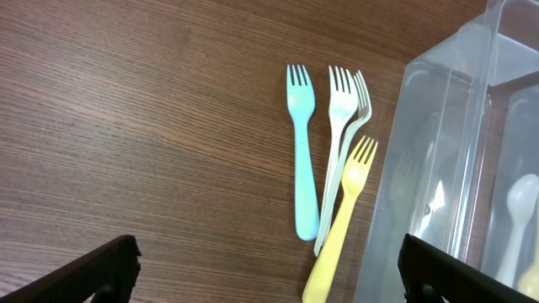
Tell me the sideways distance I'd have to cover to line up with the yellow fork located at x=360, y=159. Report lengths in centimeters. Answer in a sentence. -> Measured left/right from the fingertips, the yellow fork located at x=360, y=159 sits 9 cm right.
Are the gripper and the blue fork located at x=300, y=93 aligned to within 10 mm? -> nope
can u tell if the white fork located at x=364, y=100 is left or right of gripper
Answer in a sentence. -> Aligning the TCP with the white fork located at x=364, y=100 requires a shift to the right.
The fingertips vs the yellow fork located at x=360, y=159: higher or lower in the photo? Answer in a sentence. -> The fingertips are lower in the photo.
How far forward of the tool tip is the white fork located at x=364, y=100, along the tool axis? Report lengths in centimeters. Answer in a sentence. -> Moving straight along its axis, the tool tip reaches the level of the white fork located at x=364, y=100 after 17 cm.
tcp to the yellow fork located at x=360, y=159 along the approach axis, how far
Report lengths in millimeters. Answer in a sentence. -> The remaining forward travel before the fingers are even with the yellow fork located at x=360, y=159 is 159 mm.
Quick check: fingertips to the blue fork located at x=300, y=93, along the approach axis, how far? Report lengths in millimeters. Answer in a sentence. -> Along the tool axis, the blue fork located at x=300, y=93 sits beyond the tool tip by 170 mm.
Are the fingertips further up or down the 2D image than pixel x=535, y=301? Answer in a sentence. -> In the 2D image, the fingertips appear further up.
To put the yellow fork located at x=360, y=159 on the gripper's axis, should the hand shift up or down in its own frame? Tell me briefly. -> Shift down.
